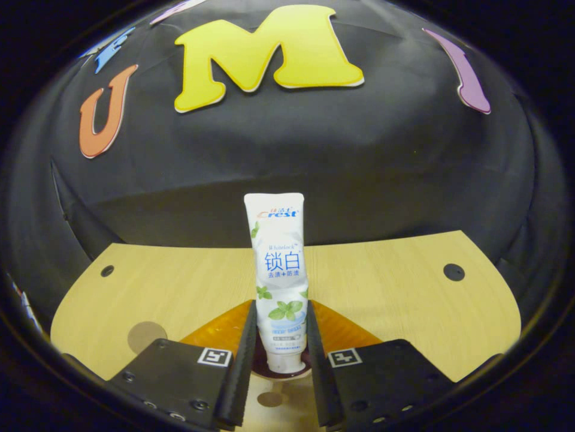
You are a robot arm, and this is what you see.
From the lens, the toothpaste at (280, 270) is about 5 inches away.
From the lens, pixel (379, 189) is about 13 inches away.
The distance from the camera to pixel (399, 291) is 11 inches.
